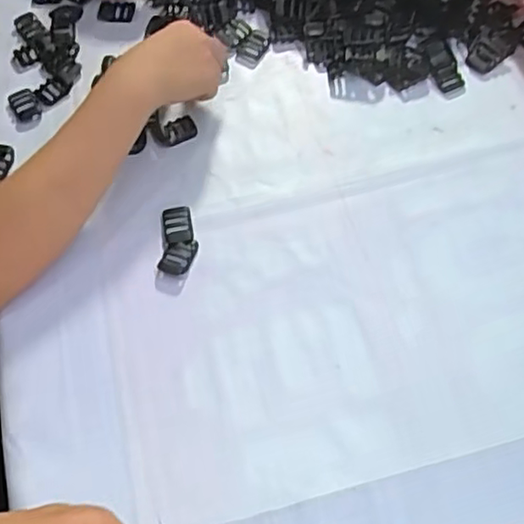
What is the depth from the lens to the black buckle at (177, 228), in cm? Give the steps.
Edges: (174, 207), (179, 243)
True span across the view ≈ 3.2 cm
Span in the image = √((179 - 174)² + (243 - 207)²) = 36 px
Focal length ≈ 630 px
Depth = focal length · true span / span in the image = 630 · 3.2 / 36 = 56.0 cm
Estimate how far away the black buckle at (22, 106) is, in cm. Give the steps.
Edges: (18, 90), (31, 122)
True span across the view ≈ 3.4 cm
Span in the image = √((31 - 18)² + (122 - 90)²) = 35 px
Depth = focal length · true span / span in the image = 630 · 3.4 / 35 = 61.2 cm
